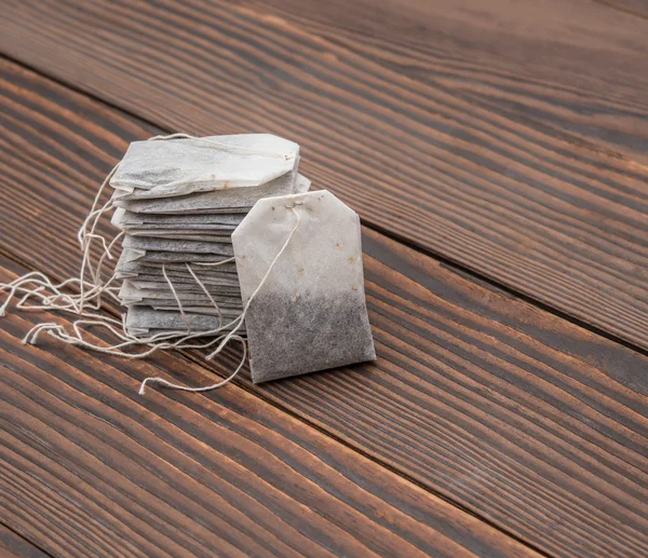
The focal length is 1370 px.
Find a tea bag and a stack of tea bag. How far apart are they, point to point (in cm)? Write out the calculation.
Tea bag: at (216, 198), depth ≈ 47.0 cm
Stack of tea bag: at (192, 225), depth ≈ 47.1 cm
Offset across the image ≈ 1.2 cm
Depth offset = 47.1 - 47.0 = 0.1 cm
Straight-line distance = √(offset across the image² + depth offset²) = √(1.2² + 0.1²) = 1.2 cm
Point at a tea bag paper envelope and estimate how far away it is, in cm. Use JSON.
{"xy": [301, 286], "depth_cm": 47.4}
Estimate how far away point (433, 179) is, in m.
0.57
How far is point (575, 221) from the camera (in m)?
0.56
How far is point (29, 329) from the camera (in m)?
0.51
